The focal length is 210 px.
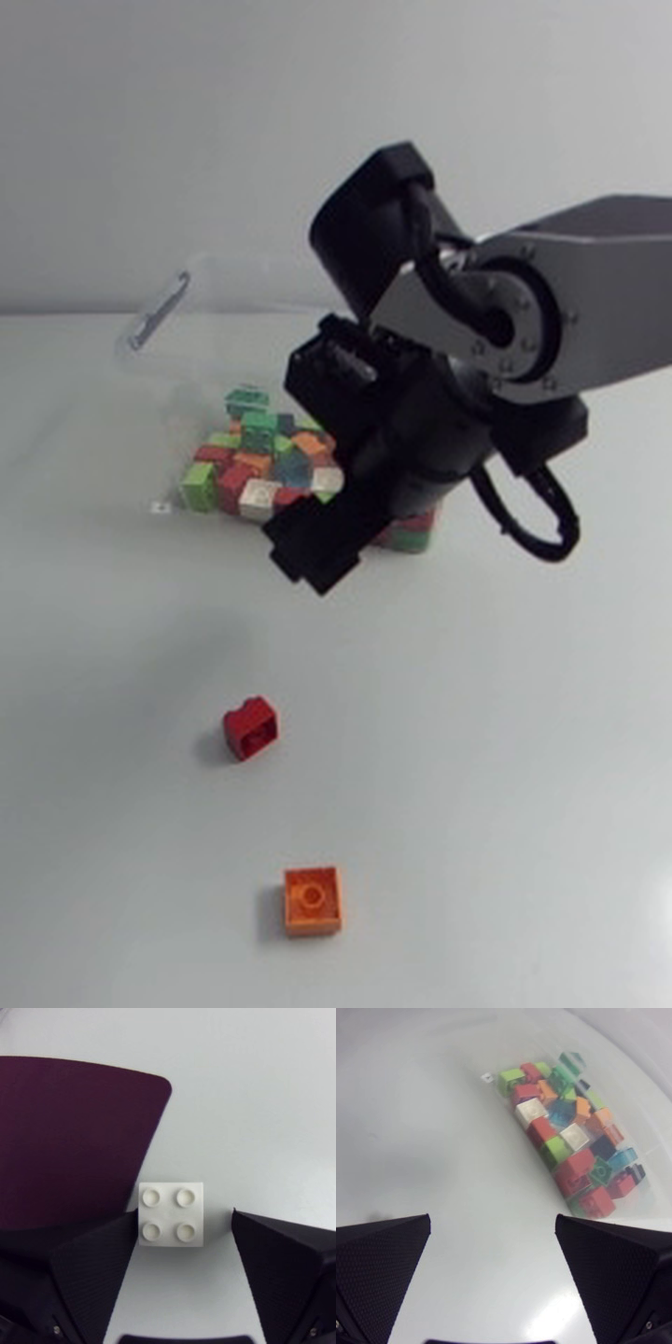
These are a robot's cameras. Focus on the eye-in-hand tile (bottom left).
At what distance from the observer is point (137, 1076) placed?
0.441 feet

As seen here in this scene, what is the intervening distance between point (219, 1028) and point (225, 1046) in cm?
2.1

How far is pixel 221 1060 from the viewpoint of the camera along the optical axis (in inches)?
5.14

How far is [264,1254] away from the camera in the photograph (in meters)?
0.067

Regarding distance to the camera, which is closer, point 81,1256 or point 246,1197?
point 81,1256

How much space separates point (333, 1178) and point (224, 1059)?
4.46 inches

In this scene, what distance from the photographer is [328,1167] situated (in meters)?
0.111

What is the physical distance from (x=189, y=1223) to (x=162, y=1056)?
0.117 metres

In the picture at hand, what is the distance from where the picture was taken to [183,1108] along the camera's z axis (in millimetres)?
128

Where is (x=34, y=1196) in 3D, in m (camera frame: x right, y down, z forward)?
(-0.096, 0.017, 0.129)

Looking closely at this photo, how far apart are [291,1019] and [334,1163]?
140mm

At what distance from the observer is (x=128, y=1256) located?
0.095 meters

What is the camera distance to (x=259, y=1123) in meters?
0.121

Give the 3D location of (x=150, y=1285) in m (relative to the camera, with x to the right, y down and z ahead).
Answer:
(-0.011, 0.066, 0.115)

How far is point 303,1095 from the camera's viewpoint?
120 millimetres

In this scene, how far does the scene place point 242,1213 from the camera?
0.092 meters

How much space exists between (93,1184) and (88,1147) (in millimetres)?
24

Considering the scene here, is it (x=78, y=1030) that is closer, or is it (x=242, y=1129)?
(x=242, y=1129)

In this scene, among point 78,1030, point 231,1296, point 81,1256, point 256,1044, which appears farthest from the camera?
point 78,1030

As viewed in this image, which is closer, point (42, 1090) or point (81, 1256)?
point (81, 1256)

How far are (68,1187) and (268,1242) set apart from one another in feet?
0.386

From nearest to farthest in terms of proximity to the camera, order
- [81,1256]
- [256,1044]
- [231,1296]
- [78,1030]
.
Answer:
[81,1256] → [231,1296] → [256,1044] → [78,1030]

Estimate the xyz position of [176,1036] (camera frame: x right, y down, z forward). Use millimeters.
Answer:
(5, -108, 138)
